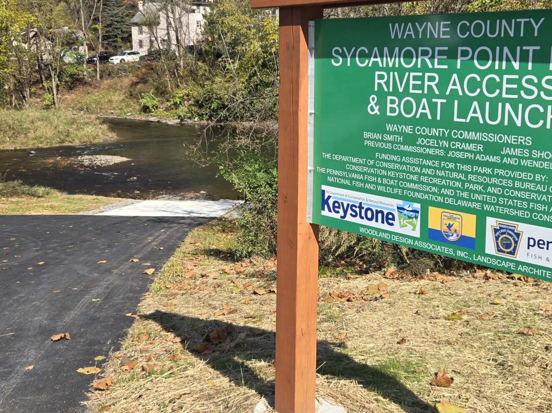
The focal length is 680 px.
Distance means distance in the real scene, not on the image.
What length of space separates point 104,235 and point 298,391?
882 centimetres

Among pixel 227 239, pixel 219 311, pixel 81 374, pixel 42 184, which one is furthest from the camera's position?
pixel 42 184

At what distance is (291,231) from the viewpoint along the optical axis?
3699mm

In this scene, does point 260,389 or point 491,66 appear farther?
point 260,389

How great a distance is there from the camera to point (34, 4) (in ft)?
137

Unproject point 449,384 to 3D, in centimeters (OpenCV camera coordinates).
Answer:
(110, 112, 427)

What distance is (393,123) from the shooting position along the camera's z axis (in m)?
3.17

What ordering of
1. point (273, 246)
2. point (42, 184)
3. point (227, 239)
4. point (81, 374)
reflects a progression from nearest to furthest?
point (81, 374) → point (273, 246) → point (227, 239) → point (42, 184)

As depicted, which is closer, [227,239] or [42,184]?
[227,239]

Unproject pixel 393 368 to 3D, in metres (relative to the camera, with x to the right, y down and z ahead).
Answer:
(0.79, 1.09, 4.56)

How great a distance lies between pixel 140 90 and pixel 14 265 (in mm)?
39398

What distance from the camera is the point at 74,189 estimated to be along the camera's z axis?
919 inches

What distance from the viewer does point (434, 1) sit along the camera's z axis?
9.04m

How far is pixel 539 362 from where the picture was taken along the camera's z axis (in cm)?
454

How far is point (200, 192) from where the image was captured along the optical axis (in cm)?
2178

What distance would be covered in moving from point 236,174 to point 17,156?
80.3ft

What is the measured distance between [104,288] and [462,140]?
5574 mm

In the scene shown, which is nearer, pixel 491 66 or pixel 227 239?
pixel 491 66

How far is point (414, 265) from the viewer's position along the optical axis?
25.0 feet

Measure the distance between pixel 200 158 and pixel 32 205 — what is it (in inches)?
371

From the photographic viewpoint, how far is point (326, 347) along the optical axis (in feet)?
16.7

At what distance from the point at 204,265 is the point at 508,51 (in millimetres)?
6728

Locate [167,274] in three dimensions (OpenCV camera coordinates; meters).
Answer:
(-1.30, 0.82, 8.27)
